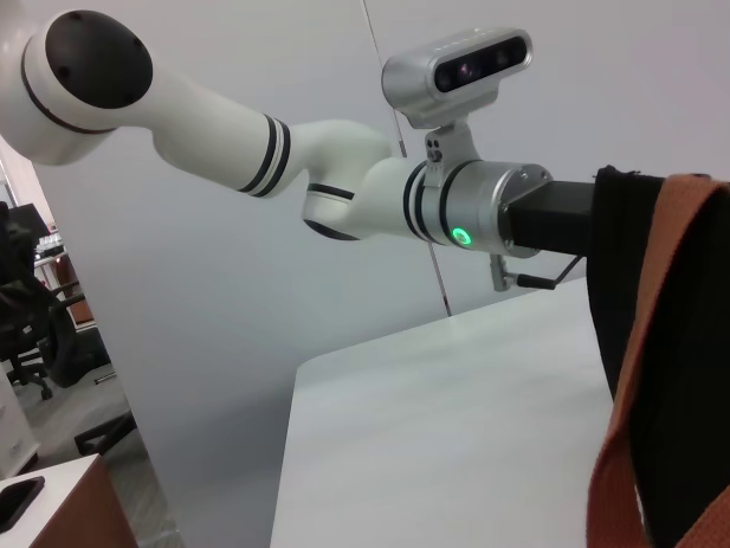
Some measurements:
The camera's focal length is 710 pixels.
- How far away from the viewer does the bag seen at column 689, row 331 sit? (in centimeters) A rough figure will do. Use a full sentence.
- From the viewpoint of this photo, the bag seen at column 689, row 331 is 23 centimeters away.
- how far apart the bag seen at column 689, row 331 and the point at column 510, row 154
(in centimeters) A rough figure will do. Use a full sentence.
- A straight line from the bag seen at column 689, row 331 to the point at column 510, row 154 would be 62 centimeters long.
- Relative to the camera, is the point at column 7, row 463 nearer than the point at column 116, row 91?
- Nope.
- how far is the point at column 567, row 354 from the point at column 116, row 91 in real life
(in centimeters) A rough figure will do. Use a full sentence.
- The distance of the point at column 116, row 91 from the point at column 567, row 354 is about 43 centimeters.
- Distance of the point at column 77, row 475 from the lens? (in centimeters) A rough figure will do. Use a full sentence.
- The z-distance from the camera to the point at column 77, row 475 is 130 centimeters.
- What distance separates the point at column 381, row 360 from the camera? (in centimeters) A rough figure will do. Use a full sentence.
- The point at column 381, row 360 lies at roughly 77 centimeters from the camera.
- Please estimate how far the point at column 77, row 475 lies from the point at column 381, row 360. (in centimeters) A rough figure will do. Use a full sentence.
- A string stretched from the point at column 77, row 475 to the point at column 381, row 360 would measure 80 centimeters.
